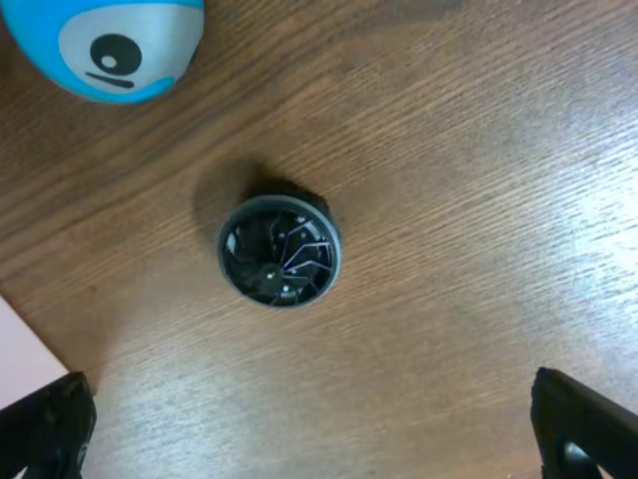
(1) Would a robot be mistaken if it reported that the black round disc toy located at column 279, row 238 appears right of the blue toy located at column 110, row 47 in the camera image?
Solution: no
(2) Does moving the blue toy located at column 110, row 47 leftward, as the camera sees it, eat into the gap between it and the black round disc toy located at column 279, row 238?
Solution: no
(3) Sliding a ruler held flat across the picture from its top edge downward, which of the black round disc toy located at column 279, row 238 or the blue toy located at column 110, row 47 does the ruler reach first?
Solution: the blue toy
